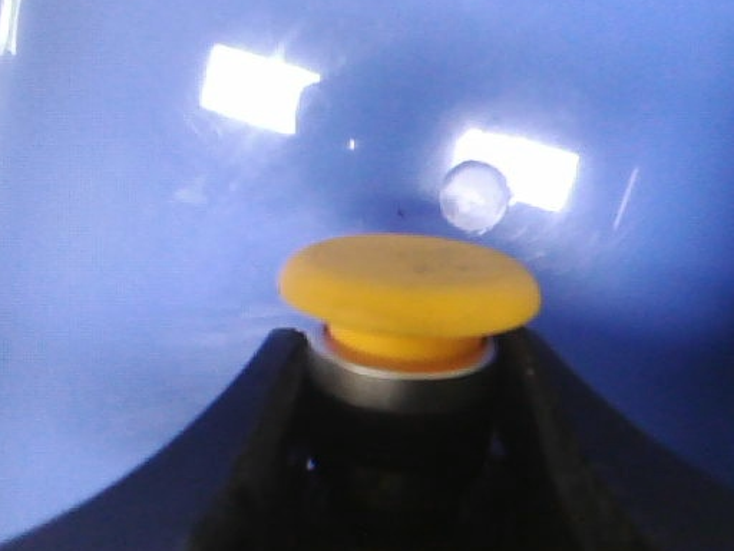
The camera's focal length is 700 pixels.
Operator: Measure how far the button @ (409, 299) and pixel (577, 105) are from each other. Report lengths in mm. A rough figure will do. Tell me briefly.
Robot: Roughly 69 mm in a straight line.
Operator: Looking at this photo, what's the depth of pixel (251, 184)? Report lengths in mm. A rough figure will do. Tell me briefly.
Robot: Close to 152 mm.
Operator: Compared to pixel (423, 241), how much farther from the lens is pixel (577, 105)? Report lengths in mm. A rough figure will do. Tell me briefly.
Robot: Estimated 20 mm.
